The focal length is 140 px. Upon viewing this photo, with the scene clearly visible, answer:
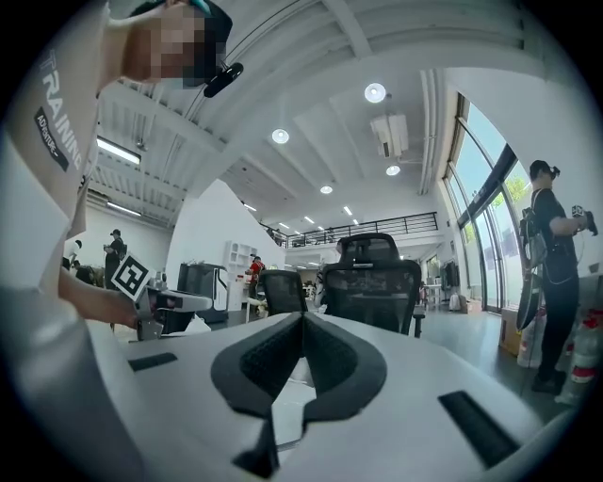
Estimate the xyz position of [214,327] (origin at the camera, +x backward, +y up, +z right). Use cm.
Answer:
(-185.8, -137.6, -144.8)

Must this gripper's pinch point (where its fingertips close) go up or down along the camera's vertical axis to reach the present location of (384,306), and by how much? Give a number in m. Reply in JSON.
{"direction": "down", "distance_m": 0.271}

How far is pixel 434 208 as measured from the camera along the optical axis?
4.29 m

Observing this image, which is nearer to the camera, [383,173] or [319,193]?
[383,173]

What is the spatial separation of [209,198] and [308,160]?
168.91 inches

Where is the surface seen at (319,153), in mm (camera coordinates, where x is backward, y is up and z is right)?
(-5243, 3614, 643)

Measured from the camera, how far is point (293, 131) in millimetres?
4266

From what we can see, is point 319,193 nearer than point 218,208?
No

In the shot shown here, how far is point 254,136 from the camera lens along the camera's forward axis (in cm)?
127.5

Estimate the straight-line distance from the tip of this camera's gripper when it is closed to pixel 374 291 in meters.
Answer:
0.68

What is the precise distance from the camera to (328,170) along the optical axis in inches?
241.56

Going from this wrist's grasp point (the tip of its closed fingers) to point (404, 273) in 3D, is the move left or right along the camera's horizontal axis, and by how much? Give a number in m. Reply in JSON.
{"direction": "right", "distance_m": 0.467}

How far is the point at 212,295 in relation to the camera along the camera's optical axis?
212.7 centimetres

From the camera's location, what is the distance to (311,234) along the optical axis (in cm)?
769.7

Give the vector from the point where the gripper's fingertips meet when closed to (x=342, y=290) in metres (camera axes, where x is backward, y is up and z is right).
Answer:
(-0.647, -0.218, 0.221)

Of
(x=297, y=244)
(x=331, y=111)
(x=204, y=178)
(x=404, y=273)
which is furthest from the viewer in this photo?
(x=297, y=244)

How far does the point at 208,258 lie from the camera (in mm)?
3128

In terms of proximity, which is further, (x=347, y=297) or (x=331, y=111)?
(x=331, y=111)

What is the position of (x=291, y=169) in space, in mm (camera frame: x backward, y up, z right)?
(-6119, 3336, -580)

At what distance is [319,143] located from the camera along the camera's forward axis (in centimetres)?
477.6

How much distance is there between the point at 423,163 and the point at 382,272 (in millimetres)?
5335

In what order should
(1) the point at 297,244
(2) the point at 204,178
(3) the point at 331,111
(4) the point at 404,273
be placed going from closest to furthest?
(4) the point at 404,273 → (2) the point at 204,178 → (3) the point at 331,111 → (1) the point at 297,244

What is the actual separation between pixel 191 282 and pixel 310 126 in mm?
5567

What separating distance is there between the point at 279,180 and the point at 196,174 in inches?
197.04

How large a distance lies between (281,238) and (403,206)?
19.375 feet

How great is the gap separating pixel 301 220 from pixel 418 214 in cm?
569.4

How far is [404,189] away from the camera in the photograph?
511.2 cm
